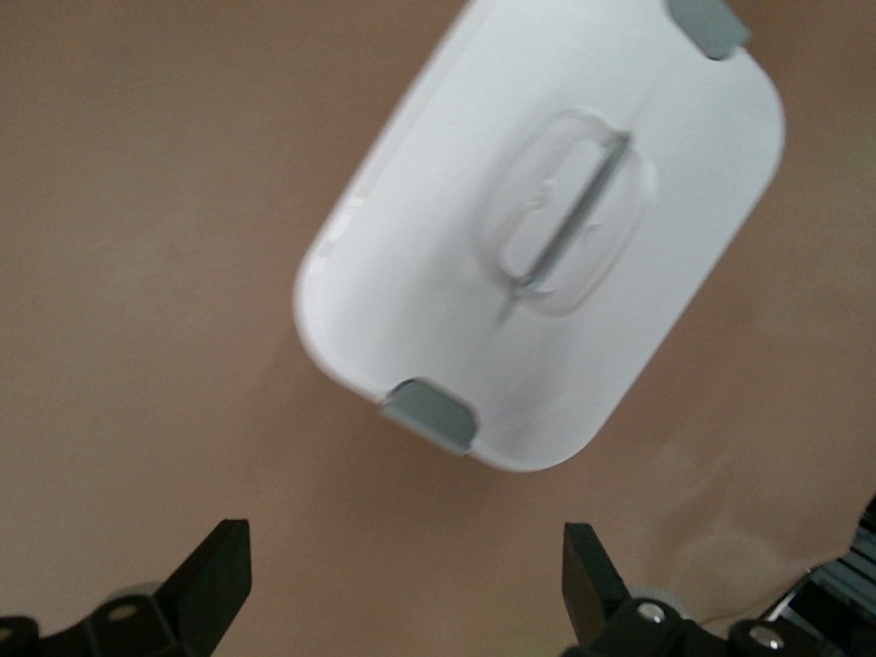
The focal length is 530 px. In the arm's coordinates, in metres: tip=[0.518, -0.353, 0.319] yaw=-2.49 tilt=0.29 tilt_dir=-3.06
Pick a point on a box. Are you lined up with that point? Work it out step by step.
Box: at (452, 248)
Where the gripper would land: (357, 372)
Offset right in the image ≈ 0.062 m
Offset up in the image ≈ 0.073 m
Image right, in the arm's axes = (cos(yaw), sin(yaw)) = (cos(-2.49), sin(-2.49)) = (-0.795, -0.606)
Image up, in the arm's axes = (-sin(yaw), cos(yaw)) = (0.606, -0.795)
Move = offset right × image right + offset up × image up = 0.062 × (-0.795, -0.606) + 0.073 × (0.606, -0.795) = (-0.005, -0.096) m
Target = tip + move = (0.518, -0.353) + (-0.005, -0.096) = (0.513, -0.449) m
Distance to move = √((-0.005)² + (-0.096)²) = 0.096 m
Lined up (within 0.02 m)? 0.096 ≥ 0.02, so no
